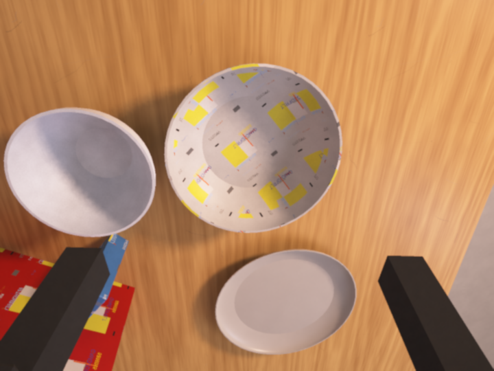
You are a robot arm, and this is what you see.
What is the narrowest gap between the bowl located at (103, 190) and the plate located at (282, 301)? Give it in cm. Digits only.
13.1
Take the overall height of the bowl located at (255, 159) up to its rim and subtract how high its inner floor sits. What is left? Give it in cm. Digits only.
3.5
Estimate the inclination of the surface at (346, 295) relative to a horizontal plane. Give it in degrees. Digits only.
28
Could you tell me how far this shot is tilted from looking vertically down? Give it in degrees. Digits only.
27
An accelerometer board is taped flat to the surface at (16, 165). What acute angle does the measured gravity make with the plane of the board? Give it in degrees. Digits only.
11
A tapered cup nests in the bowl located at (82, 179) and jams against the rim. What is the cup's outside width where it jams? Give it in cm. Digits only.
9.9
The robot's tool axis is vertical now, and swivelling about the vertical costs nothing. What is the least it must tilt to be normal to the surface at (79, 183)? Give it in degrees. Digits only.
54
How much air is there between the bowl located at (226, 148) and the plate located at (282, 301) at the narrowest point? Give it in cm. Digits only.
5.2
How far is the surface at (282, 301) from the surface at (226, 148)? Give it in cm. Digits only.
21.3
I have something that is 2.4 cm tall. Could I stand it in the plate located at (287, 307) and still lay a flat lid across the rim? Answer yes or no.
no
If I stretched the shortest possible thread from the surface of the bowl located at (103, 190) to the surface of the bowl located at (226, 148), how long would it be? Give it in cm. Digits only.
0.9
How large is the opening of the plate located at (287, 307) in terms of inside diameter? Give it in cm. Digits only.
16.9
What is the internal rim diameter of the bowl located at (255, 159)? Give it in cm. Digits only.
14.2
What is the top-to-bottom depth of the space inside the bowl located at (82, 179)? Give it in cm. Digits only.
5.3
